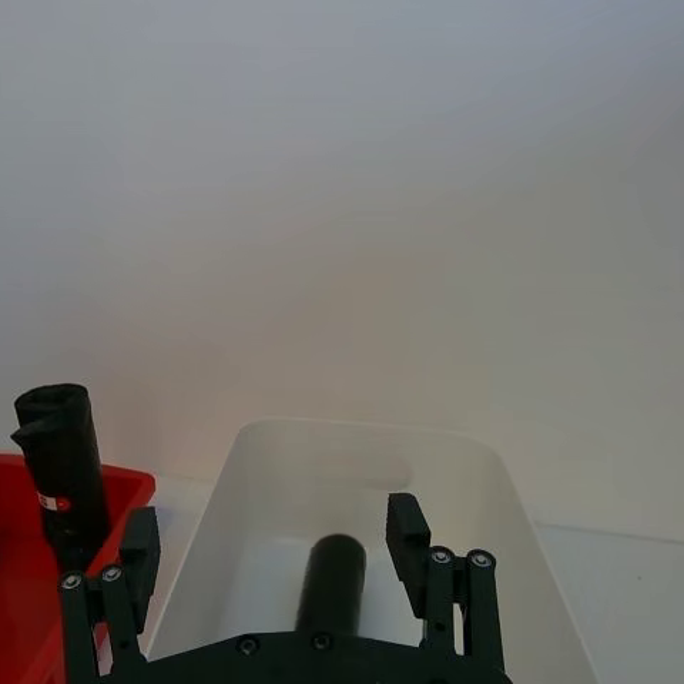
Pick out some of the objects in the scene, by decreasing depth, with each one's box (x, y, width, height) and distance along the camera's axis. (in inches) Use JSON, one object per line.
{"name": "white plastic bin", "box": [148, 419, 448, 265], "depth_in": 17.9}
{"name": "black cylinder", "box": [295, 534, 71, 100], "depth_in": 14.9}
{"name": "black bag roll", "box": [11, 383, 99, 188], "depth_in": 14.2}

